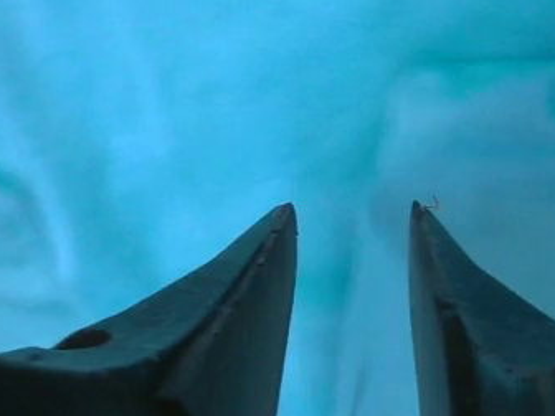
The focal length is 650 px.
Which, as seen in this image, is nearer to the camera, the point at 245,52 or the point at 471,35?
the point at 471,35

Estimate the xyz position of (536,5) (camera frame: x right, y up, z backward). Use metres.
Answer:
(0.064, 0.050, -0.150)

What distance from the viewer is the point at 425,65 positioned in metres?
0.168

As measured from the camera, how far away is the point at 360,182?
19.3cm

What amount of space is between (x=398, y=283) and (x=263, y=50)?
0.079m

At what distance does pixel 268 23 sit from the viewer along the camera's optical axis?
179 mm

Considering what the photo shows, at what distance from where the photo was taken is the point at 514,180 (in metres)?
0.161

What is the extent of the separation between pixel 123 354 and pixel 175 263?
0.165 meters

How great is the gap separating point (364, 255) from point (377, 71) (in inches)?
2.22

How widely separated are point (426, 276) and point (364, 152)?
87 mm

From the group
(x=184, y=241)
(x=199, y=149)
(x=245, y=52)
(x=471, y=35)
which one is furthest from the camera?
(x=184, y=241)

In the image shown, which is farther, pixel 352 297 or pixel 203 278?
pixel 352 297

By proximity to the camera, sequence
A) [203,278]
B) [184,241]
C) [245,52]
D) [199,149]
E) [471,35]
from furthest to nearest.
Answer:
[184,241] → [199,149] → [245,52] → [471,35] → [203,278]

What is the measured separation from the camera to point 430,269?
0.104 metres

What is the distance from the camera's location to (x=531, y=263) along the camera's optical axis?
169mm

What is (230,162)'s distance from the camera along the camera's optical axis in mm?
208

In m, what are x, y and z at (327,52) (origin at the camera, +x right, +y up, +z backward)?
(0.014, 0.043, -0.177)

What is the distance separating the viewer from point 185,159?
0.699ft

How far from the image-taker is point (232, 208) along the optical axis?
0.216 m

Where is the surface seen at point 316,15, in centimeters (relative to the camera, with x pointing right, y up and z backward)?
(1.0, 5.2, -17.3)

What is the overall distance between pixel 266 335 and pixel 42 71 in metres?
0.138

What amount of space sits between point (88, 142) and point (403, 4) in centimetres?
11.6

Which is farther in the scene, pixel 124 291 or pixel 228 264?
pixel 124 291
